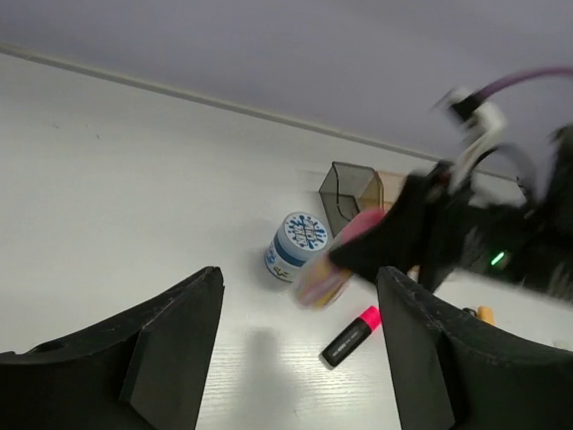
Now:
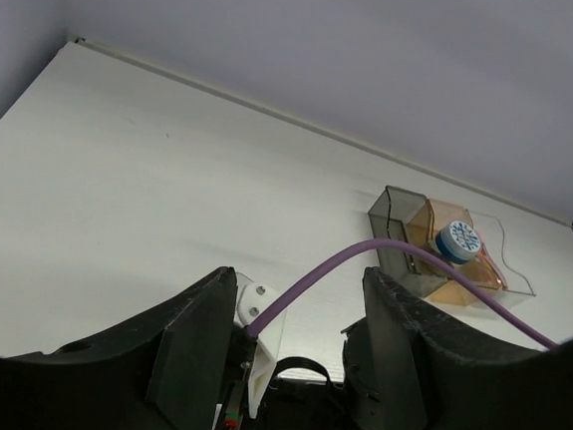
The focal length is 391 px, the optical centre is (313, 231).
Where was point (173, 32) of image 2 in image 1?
[91, 27]
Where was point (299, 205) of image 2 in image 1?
[248, 192]
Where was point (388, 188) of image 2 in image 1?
[334, 164]
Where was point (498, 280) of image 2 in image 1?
hidden
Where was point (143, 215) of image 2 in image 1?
[83, 223]
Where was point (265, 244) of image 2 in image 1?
[217, 236]
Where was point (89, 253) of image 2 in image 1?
[28, 270]
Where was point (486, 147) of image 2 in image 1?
[427, 113]
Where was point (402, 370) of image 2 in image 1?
on the gripper
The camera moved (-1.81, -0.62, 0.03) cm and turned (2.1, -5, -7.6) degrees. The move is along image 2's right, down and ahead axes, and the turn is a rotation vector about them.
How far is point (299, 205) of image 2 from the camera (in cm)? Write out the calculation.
Same point in image 1: (248, 192)
Lens distortion: small
With the camera's turn undone = (248, 192) rotated by (-2.1, 5, 7.6) degrees = (287, 201)
Disparity in x = 287 - 299 = -12 px
Pixels from centre = 287 - 313 = -26 px
Depth = (focal length * move right - pixels from centre * move ahead) / disparity = (391 * (-1.81) - (-26) * 0.03) / (-12) = (-707.71 - (-0.78)) / (-12) = -706.93 / (-12) = 58.9 cm
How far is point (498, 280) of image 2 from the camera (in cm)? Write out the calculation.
Same point in image 1: hidden, so can't triangulate
Depth by eye: about 61.4 cm
